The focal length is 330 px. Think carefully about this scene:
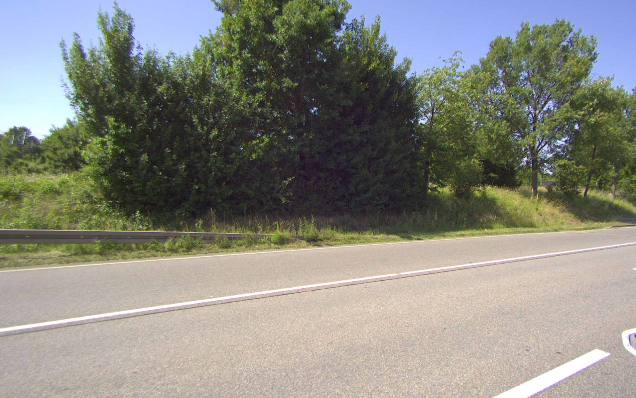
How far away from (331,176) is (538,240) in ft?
29.6

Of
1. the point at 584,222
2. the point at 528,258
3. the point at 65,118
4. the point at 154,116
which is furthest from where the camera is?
the point at 65,118

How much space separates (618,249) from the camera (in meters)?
10.5

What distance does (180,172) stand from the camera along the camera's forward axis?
1316 centimetres

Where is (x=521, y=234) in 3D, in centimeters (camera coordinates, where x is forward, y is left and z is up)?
(1462, -907, -154)

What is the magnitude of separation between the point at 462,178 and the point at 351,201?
37.8ft

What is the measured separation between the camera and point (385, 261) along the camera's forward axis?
25.7ft

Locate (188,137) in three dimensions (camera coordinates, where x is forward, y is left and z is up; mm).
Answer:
(12452, 4860, 2202)

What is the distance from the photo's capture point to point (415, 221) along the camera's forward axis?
1760 centimetres

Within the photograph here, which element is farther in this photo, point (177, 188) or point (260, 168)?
point (260, 168)

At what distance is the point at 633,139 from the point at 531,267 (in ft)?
133

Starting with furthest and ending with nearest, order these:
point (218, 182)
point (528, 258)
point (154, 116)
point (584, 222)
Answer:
point (584, 222)
point (218, 182)
point (154, 116)
point (528, 258)

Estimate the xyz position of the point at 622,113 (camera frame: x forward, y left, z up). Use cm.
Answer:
(3597, -3336, 897)

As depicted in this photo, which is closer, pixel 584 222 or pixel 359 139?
pixel 359 139

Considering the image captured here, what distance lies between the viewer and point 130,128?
11995mm

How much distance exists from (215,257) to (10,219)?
6.50 meters

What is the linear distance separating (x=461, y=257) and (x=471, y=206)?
47.1ft

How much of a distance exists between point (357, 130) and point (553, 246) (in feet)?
31.4

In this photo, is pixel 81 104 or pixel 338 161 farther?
pixel 338 161

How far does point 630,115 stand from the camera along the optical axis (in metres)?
34.8

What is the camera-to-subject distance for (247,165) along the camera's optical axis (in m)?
14.2

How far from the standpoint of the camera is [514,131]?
33.2m

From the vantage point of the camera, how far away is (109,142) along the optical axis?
10.9 metres
